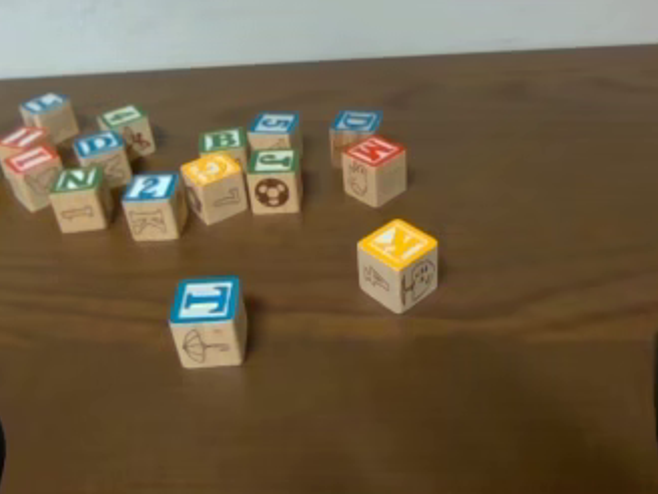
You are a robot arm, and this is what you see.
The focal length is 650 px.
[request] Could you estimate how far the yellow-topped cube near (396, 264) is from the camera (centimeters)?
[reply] 31.7 centimeters
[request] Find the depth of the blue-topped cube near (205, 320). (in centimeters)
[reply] 29.7 centimeters
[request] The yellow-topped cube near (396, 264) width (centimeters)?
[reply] 4.1 centimeters
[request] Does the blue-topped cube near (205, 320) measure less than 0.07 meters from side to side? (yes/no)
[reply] yes
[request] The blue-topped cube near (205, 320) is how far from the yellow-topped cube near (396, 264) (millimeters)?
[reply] 94 millimeters
